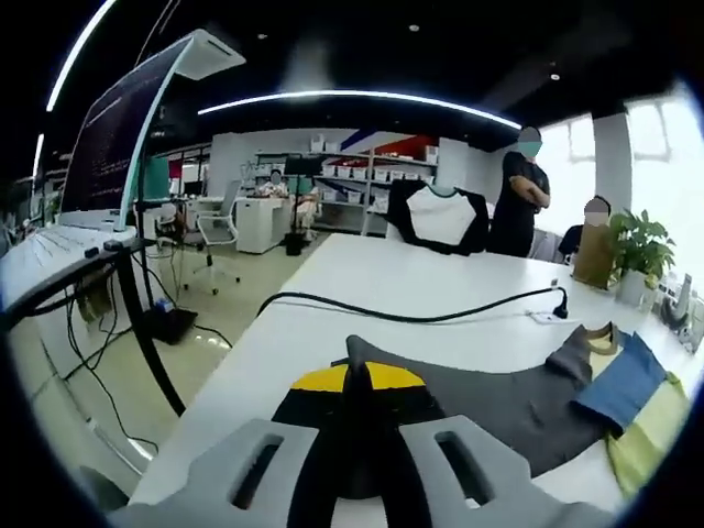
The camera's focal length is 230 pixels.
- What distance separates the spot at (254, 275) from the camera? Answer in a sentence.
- The distance from the camera to the spot at (254, 275) is 226.0 centimeters.
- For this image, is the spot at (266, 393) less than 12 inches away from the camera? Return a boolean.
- True
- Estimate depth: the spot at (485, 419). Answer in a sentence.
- From where the picture was taken, the spot at (485, 419) is about 13.1 centimeters away.
